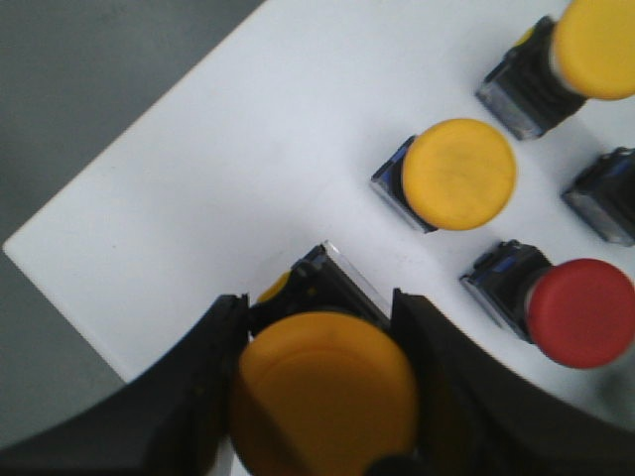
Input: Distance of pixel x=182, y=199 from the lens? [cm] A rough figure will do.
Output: around 24 centimeters
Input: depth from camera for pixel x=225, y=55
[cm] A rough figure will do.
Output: around 24 centimeters
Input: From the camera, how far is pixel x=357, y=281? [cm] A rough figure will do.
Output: around 21 centimeters
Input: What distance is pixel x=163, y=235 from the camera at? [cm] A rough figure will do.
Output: around 24 centimeters
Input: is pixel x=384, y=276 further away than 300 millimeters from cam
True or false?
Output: false
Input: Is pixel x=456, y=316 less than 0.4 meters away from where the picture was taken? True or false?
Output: true
